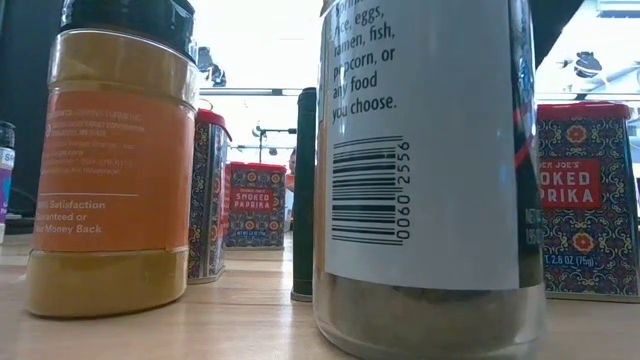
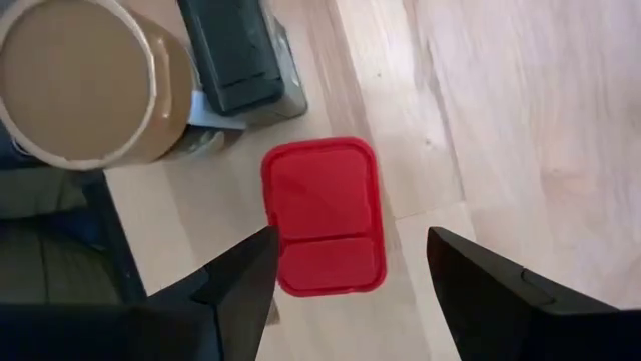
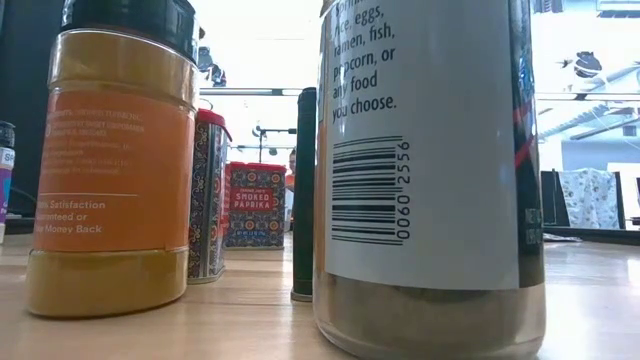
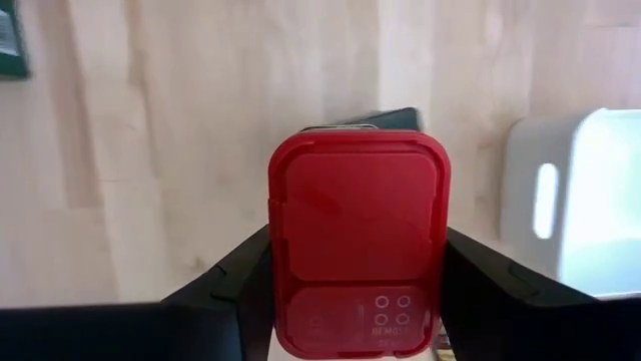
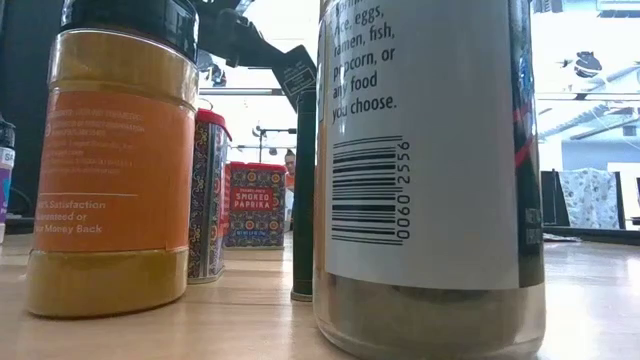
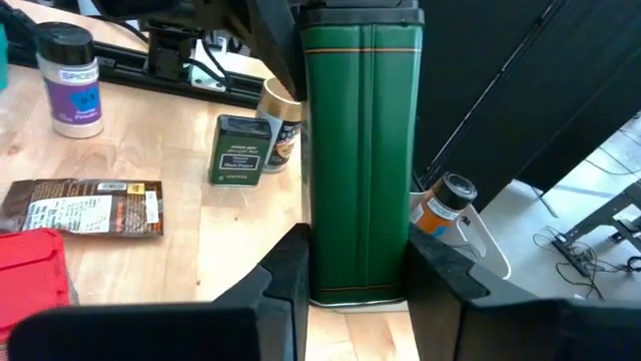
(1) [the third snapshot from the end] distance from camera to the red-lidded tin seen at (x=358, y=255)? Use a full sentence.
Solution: Measured from the camera, the red-lidded tin seen at (x=358, y=255) is 83 millimetres away.
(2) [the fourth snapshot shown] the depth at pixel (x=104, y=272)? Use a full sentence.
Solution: Judging by eye, pixel (x=104, y=272) is 277 millimetres from the camera.
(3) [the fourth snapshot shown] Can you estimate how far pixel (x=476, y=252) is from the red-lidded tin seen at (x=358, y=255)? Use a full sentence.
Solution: The distance from the red-lidded tin seen at (x=358, y=255) to pixel (x=476, y=252) is 30 millimetres.
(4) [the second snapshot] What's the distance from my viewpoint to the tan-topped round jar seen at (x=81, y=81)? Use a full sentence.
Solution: The camera is separated from the tan-topped round jar seen at (x=81, y=81) by 103 millimetres.
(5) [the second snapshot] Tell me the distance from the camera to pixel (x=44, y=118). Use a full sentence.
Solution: The camera sees pixel (x=44, y=118) at a depth of 105 millimetres.
